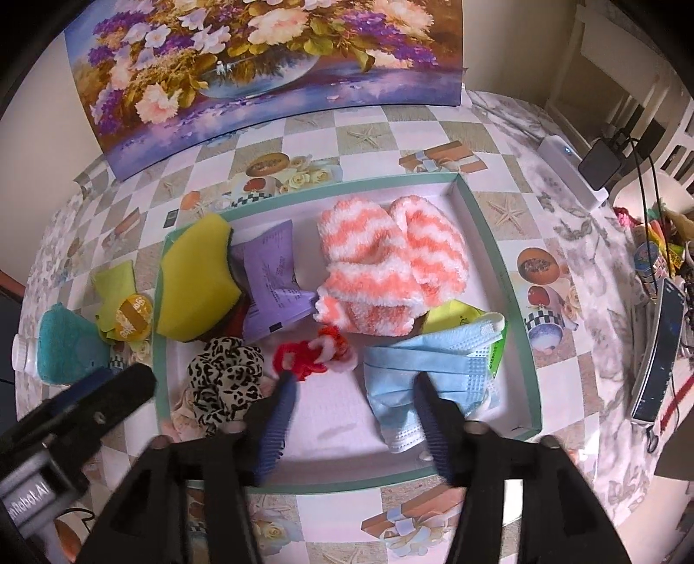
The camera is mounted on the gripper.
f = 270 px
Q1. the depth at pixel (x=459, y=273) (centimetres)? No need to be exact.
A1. It's about 17 centimeters away.

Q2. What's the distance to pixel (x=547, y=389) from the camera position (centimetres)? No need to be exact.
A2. I'd estimate 18 centimeters.

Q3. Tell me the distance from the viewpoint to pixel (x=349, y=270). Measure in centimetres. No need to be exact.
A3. About 12 centimeters from the camera.

